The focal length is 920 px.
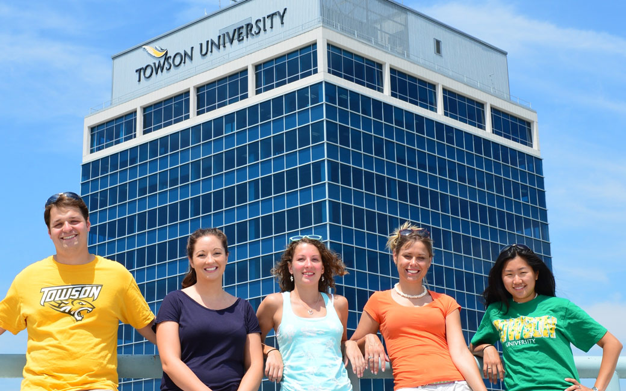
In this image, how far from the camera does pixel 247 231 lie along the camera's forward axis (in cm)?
5206

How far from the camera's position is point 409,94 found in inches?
2181

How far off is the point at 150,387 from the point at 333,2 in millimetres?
23981

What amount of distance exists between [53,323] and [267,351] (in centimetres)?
155

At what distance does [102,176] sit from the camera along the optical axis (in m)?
61.3

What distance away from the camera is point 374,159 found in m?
52.5

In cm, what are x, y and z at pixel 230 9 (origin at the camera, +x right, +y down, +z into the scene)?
(-502, -1130, 5569)

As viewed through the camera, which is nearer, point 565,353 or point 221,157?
point 565,353

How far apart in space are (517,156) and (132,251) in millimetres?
26092

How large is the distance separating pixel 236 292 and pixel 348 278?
6.68 meters

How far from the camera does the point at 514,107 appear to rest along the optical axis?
61.4 meters

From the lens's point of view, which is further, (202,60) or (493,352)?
(202,60)

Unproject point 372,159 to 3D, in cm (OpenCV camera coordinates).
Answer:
(339, -208, 5244)

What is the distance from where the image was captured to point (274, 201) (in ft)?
168

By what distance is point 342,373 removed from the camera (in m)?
6.80

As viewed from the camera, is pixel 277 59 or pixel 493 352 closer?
pixel 493 352

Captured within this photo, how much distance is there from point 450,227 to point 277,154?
11.8 meters

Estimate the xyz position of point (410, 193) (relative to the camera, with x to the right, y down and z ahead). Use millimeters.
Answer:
(5758, -89, 54031)

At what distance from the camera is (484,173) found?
59125 millimetres

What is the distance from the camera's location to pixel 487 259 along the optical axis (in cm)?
5781

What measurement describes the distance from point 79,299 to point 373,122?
46913mm
